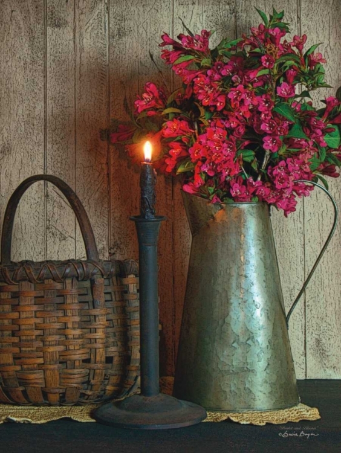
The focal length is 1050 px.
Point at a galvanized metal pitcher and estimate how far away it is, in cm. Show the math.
Location: (235, 312)
Edge pixels: (230, 203), (239, 410)
Span in the image = √((239 − 230)² + (410 − 203)²) = 207 px
Real span ≈ 26.9 cm
Depth = focal length × real span ÷ span in the image = 1050 × 26.9 ÷ 207 = 136.4 cm
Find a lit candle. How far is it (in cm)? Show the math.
Location: (147, 185)
Edge pixels: (147, 141), (147, 218)
Span in the image = 218 − 141 = 77 px
Real span ≈ 9.5 cm
Depth = focal length × real span ÷ span in the image = 1050 × 9.5 ÷ 77 = 129.5 cm
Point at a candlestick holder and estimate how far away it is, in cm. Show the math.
Location: (150, 395)
Edge pixels: (147, 219), (150, 427)
Span in the image = √((150 − 147)² + (427 − 219)²) = 208 px
Real span ≈ 25.9 cm
Depth = focal length × real span ÷ span in the image = 1050 × 25.9 ÷ 208 = 130.7 cm
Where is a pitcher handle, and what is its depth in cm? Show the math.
Location: (323, 247)
Edge pixels: (288, 327), (328, 191)
Span in the image = √((328 − 288)² + (327 − 191)²) = 142 px
Real span ≈ 18.6 cm
Depth = focal length × real span ÷ span in the image = 1050 × 18.6 ÷ 142 = 137.5 cm
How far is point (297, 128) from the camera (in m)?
1.356
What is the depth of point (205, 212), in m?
1.381
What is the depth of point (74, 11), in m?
1.617
